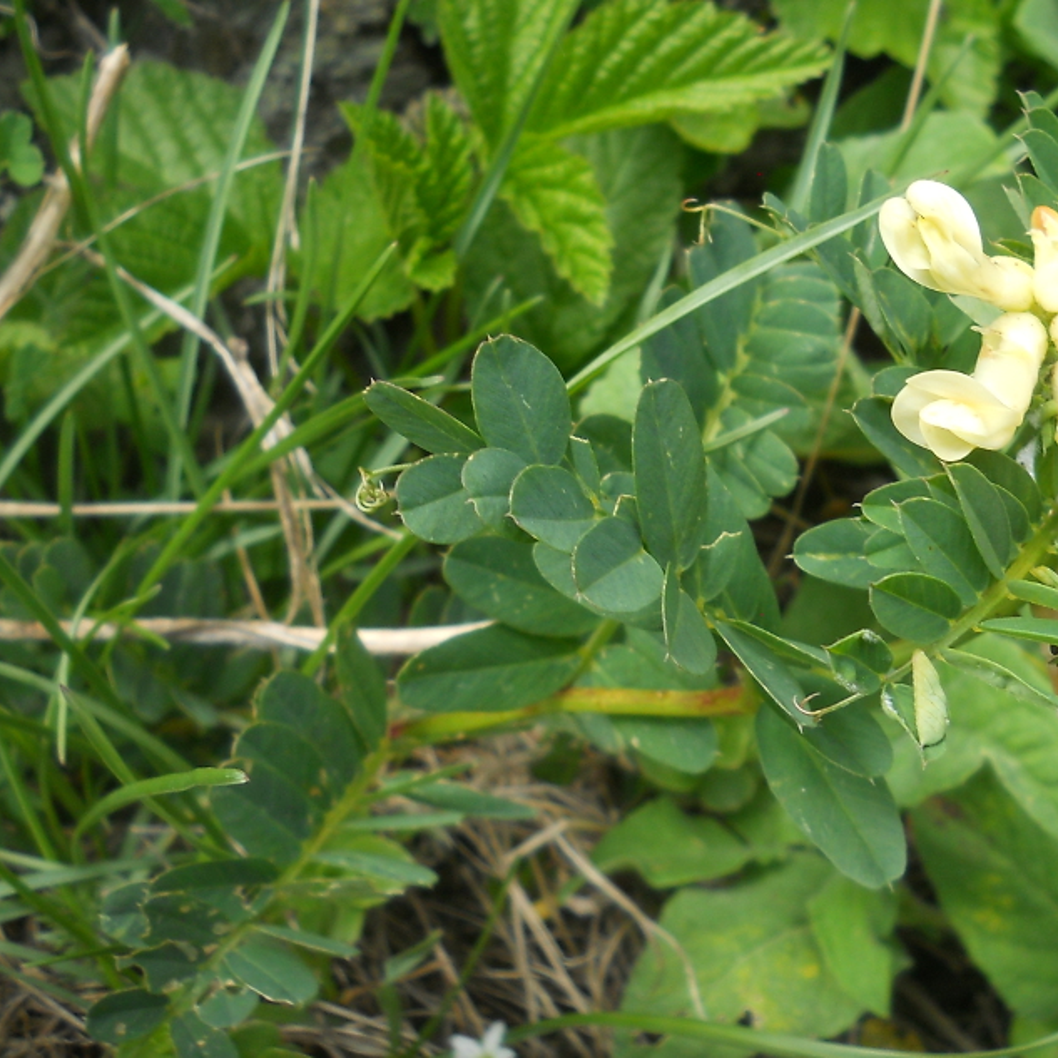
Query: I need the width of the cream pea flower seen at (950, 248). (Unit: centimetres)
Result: 1.1 centimetres
